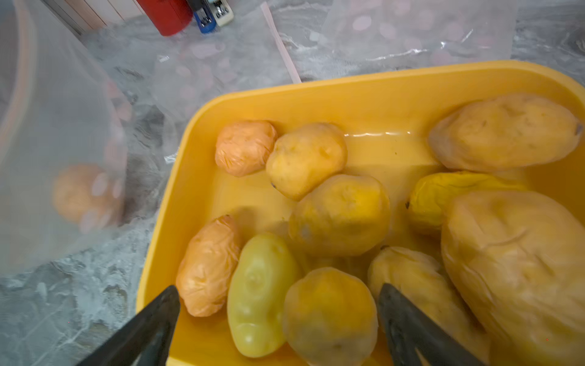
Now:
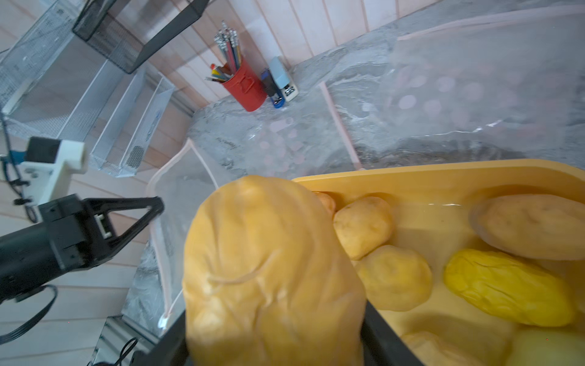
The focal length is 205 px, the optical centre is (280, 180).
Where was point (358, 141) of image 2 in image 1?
[304, 71]
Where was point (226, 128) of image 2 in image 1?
[130, 56]
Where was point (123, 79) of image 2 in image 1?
out of view
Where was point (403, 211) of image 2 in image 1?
[354, 146]
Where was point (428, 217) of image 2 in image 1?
[382, 151]
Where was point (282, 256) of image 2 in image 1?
moved
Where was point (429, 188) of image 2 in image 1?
[387, 112]
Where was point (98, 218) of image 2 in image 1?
out of view
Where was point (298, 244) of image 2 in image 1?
moved
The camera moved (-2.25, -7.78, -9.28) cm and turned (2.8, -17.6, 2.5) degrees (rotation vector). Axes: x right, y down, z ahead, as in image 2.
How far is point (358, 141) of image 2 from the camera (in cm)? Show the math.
Same point in image 1: (304, 71)
Lens distortion: small, but non-square pixels can throw off triangulation
Depth by eye ≈ 40.0 cm
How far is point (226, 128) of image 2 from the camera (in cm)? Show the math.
Same point in image 1: (130, 56)
Lens distortion: small, but non-square pixels can throw off triangulation
Depth by eye ≈ 68.3 cm
